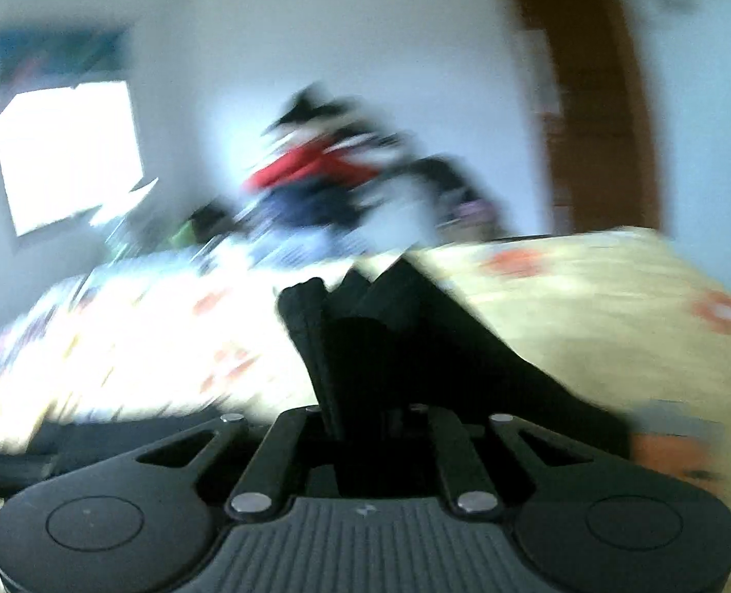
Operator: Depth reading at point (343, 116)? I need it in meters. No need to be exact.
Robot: 2.2
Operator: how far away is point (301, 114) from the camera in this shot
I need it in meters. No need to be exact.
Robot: 2.0
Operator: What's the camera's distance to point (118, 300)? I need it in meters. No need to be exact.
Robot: 0.9
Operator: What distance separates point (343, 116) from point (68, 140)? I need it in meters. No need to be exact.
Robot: 1.9
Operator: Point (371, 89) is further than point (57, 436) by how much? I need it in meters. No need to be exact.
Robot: 1.9
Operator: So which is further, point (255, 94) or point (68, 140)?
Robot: point (255, 94)
